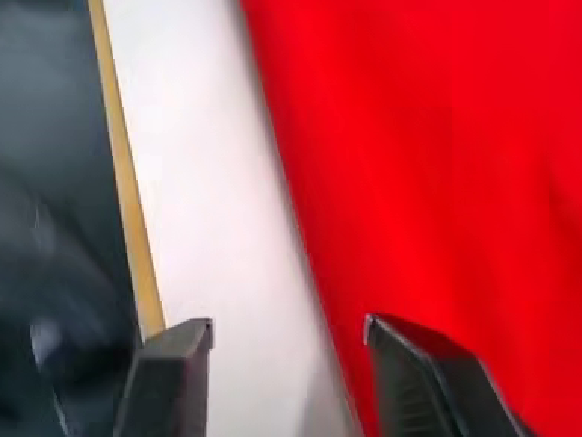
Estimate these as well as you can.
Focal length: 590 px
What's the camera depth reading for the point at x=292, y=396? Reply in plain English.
Its depth is about 12.0 cm.
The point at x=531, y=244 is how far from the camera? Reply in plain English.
The camera is 13.5 cm from the point at x=531, y=244.
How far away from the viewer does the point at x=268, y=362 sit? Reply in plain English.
Maybe 12.5 cm.
